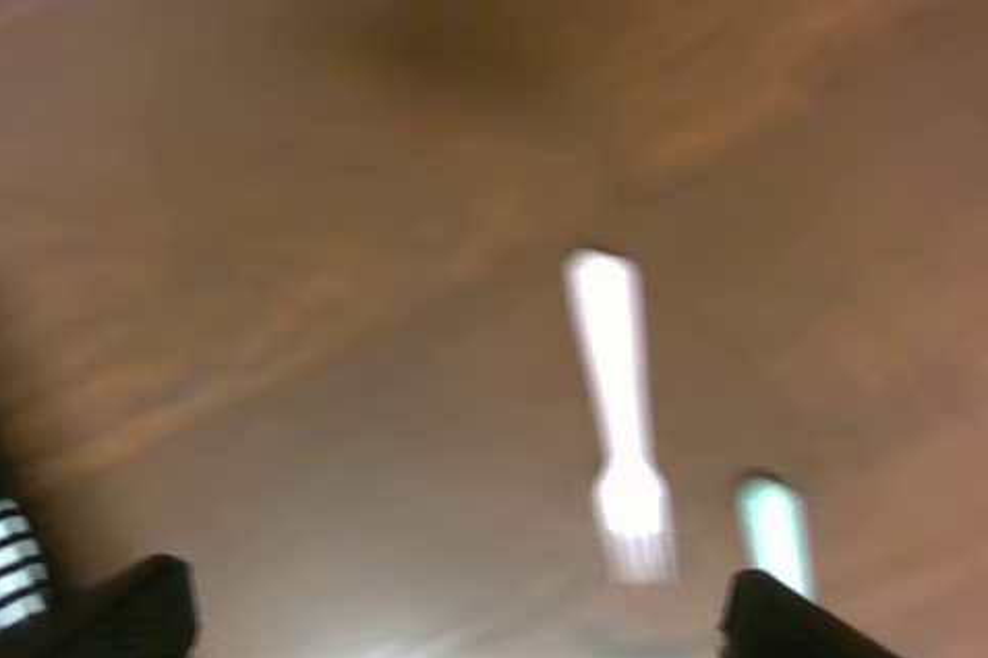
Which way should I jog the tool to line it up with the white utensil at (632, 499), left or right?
right
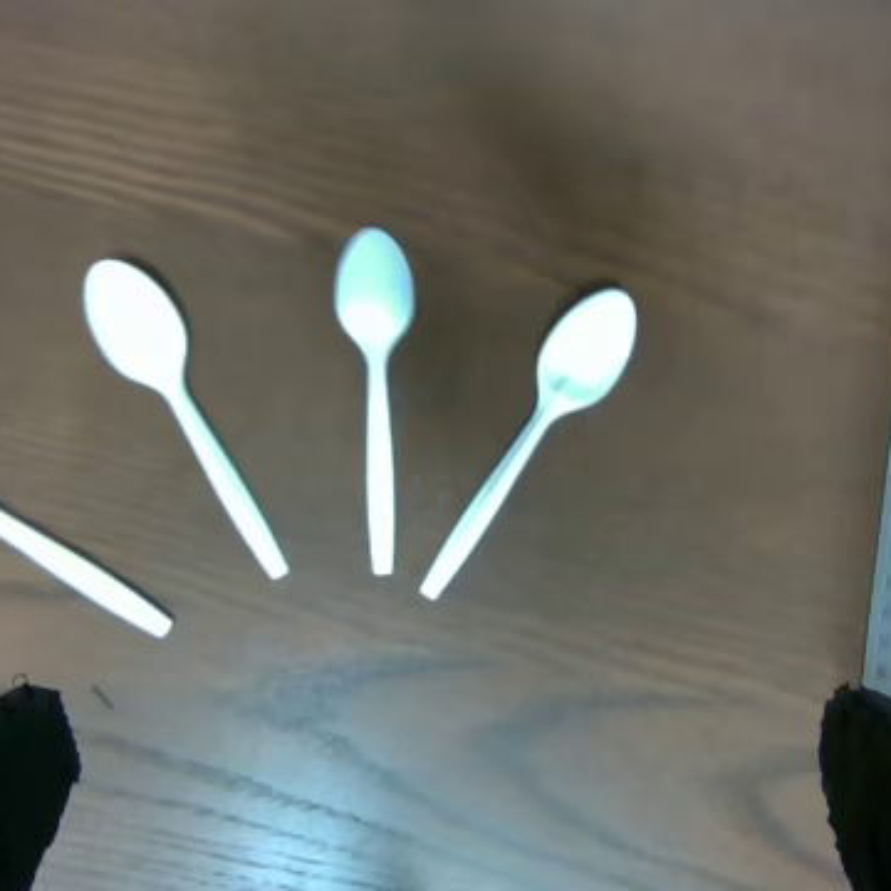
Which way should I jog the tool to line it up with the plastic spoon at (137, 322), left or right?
left
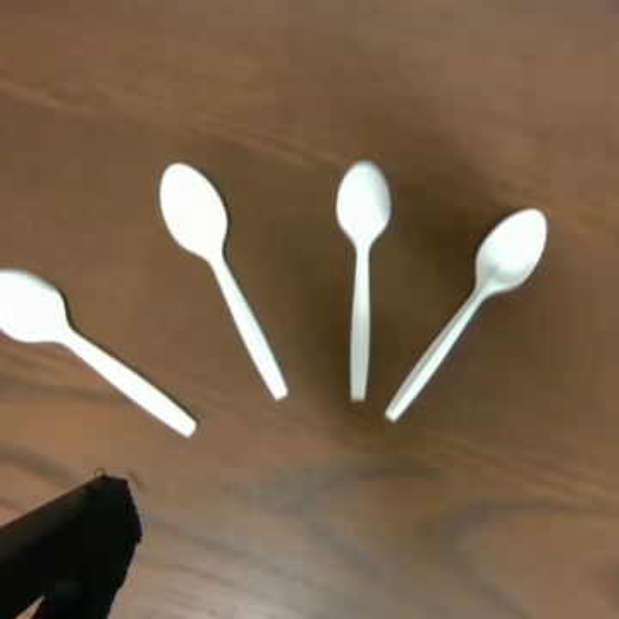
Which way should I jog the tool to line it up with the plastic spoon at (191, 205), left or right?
left
